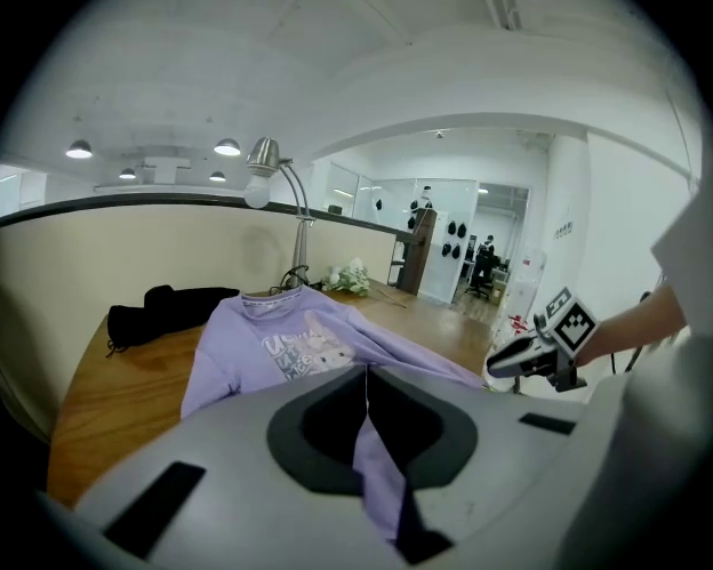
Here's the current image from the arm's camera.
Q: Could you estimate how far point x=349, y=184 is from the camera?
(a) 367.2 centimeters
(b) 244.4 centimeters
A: a
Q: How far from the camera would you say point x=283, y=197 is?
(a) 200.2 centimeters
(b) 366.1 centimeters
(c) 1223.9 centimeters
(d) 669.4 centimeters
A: b
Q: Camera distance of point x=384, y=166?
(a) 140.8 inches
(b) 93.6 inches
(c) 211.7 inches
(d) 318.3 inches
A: a
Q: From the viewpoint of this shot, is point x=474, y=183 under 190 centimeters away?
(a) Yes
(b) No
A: b
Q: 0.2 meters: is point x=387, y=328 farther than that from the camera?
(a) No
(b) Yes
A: b
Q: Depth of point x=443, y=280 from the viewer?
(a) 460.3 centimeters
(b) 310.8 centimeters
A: b
